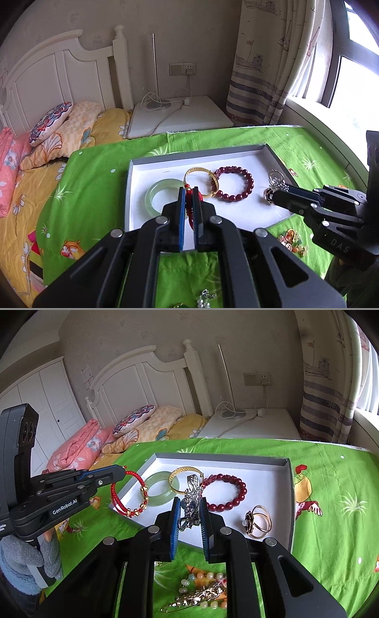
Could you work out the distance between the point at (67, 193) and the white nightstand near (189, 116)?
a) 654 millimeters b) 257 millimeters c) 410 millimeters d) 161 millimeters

a

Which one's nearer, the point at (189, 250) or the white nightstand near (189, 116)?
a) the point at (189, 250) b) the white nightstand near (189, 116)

a

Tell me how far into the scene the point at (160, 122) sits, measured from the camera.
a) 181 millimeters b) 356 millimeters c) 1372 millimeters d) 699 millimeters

d

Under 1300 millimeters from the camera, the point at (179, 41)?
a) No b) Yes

b

